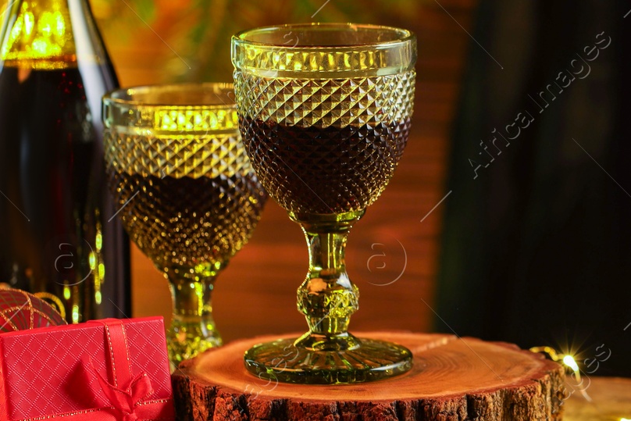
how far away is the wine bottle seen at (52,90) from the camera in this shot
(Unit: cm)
It's 101.7 cm away.
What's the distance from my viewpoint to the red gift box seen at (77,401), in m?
Around 0.891 m.
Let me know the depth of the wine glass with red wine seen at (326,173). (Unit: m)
Close to 0.911 m.
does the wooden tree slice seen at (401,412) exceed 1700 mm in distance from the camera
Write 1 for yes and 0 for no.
0
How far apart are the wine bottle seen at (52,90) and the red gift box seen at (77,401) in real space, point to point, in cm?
The distance is about 19.3 cm.
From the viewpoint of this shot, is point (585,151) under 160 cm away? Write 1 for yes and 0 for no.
1
